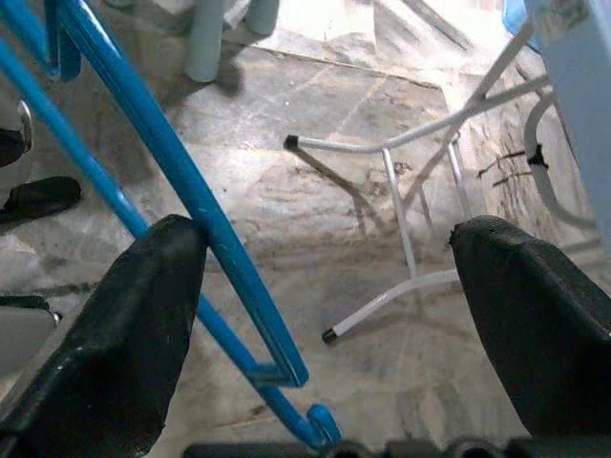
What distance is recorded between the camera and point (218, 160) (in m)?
0.891

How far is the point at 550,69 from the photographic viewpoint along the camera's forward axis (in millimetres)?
280

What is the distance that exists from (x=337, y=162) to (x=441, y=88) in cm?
51.7

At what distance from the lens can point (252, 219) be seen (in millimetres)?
884

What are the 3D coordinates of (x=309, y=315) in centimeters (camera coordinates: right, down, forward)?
(1.2, 20.5, 87.3)

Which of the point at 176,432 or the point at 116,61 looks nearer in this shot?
the point at 116,61

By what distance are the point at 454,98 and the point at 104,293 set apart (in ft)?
4.525

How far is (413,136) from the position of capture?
863mm

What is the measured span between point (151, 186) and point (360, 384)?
24.93 inches

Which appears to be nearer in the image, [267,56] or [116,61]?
[116,61]

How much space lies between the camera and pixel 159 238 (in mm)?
78

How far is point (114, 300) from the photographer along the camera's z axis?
6.1 centimetres

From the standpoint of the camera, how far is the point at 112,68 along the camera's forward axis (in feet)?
0.284

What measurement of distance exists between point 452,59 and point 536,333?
1460 mm

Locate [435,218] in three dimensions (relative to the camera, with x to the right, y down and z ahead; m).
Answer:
(0.368, -0.016, 1.085)

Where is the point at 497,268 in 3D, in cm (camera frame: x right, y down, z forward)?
(4.0, 0.9, 7.9)

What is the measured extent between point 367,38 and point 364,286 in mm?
763

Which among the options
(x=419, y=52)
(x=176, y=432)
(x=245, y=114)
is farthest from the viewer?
(x=419, y=52)

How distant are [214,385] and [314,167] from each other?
0.553 metres

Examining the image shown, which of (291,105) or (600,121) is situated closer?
(600,121)

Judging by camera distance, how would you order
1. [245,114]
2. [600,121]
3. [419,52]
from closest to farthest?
[600,121] → [245,114] → [419,52]

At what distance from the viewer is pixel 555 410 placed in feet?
0.215

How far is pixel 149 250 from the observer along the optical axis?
0.073 m
